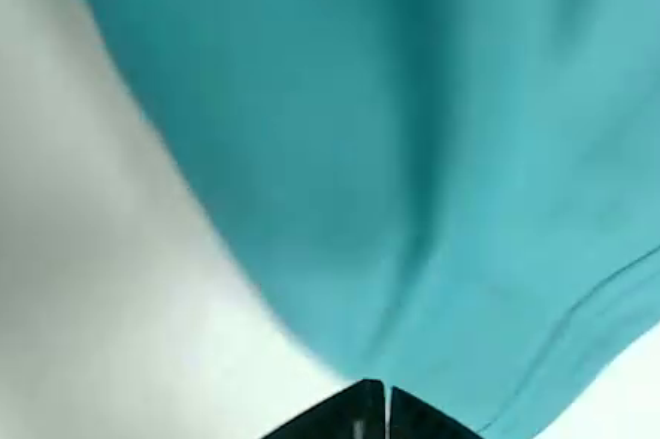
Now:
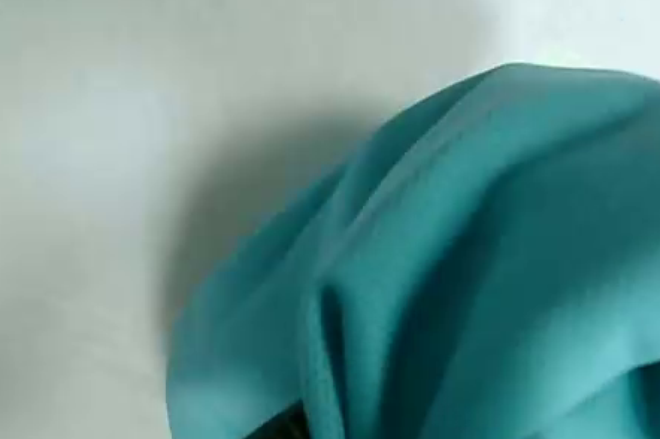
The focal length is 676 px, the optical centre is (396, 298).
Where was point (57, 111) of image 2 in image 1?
out of view
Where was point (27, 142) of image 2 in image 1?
out of view
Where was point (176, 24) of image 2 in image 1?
out of view
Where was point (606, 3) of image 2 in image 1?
out of view
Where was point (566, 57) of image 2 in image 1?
out of view
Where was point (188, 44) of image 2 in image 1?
out of view
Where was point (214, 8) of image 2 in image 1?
out of view
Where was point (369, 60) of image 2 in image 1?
out of view
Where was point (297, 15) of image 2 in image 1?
out of view
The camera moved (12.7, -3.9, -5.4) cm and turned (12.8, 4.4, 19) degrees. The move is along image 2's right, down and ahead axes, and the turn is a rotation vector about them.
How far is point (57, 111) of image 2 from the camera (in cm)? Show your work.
Match in image 1: out of view, so can't triangulate
Depth ≈ 21.0 cm
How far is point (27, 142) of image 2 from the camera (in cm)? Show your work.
Match in image 1: out of view, so can't triangulate
Depth ≈ 21.1 cm
